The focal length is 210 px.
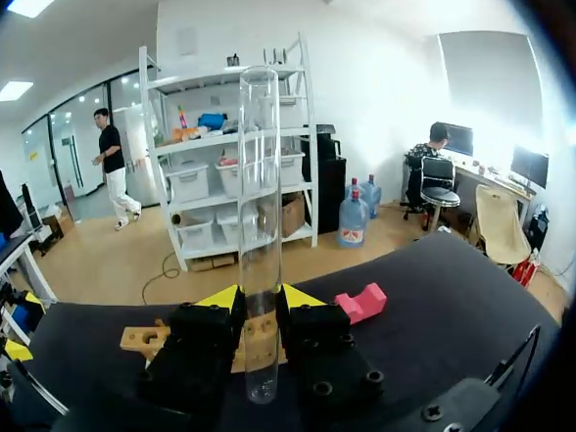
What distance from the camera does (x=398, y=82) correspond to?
5.988 feet

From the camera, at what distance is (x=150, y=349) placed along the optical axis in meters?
0.166

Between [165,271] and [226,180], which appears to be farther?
[165,271]

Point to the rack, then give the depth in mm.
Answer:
(146, 338), 178 mm

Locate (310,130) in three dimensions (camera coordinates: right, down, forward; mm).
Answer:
(167, -606, 1389)

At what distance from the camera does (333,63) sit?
5.304 feet

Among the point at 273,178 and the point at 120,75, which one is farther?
the point at 120,75

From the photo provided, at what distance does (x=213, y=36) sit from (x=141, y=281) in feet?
7.401

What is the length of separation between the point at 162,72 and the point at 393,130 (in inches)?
98.39

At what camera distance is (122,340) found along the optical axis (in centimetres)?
16.2

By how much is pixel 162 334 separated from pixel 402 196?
2958 mm

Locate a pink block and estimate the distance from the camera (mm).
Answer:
[360,302], 316 mm

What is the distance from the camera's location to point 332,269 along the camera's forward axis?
153.3cm

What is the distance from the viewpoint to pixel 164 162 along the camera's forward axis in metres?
1.546

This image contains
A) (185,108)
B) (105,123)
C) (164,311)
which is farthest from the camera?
(105,123)

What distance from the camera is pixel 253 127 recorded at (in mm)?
94

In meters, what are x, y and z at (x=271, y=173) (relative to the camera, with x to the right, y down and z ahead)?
(-0.008, -0.020, 0.099)

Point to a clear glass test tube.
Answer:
(259, 209)

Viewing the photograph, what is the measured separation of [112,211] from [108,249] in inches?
54.85

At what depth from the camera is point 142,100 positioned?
0.919 m
